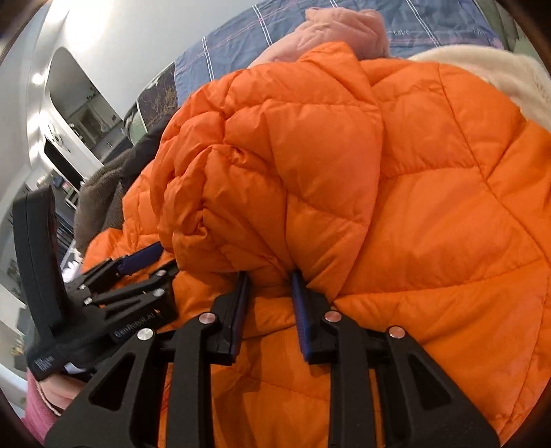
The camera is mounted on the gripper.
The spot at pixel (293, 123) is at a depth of 8 centimetres.
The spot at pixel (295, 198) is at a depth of 9 centimetres.
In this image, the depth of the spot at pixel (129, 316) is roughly 8 centimetres.
